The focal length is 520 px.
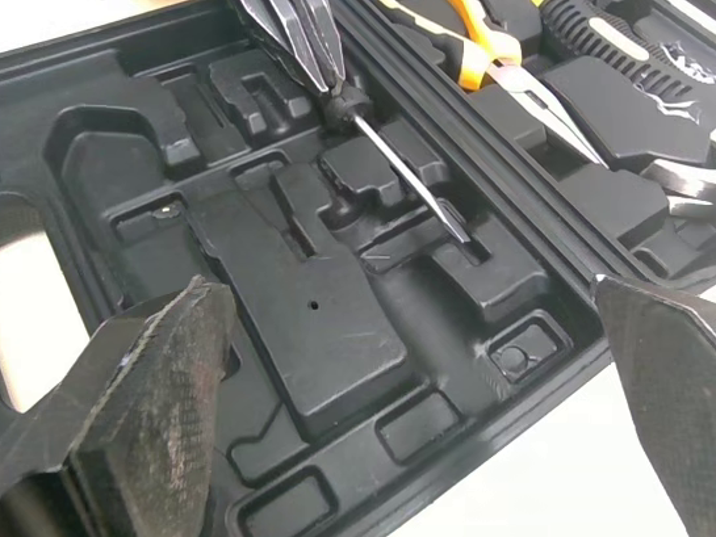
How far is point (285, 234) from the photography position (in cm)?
19.3

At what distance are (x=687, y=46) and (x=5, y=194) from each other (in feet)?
1.00

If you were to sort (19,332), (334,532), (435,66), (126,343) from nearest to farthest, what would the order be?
(126,343) → (334,532) → (19,332) → (435,66)

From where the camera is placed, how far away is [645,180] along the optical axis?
19.8cm

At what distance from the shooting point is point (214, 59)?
245mm

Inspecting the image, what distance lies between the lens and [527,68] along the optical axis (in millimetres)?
250

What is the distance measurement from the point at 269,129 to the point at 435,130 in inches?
2.73

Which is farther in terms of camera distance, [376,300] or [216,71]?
[216,71]

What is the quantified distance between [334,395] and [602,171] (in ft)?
0.45

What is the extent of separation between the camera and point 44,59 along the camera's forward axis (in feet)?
0.73

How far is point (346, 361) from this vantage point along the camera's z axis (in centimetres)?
16.3

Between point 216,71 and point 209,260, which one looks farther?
point 216,71

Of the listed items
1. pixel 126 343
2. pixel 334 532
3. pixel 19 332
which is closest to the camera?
pixel 126 343

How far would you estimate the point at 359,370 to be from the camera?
161mm

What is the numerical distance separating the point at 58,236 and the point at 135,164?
0.05m

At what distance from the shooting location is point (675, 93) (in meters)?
0.22

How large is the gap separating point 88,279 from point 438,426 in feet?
0.40

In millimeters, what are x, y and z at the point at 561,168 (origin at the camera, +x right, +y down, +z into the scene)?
(85, -42, 211)

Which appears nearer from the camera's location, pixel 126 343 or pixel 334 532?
pixel 126 343

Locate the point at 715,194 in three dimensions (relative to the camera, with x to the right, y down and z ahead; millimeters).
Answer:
(144, -30, 200)

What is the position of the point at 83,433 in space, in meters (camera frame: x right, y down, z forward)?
(-0.029, 0.017, 0.055)

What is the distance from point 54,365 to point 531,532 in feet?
0.52

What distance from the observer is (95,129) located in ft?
0.72
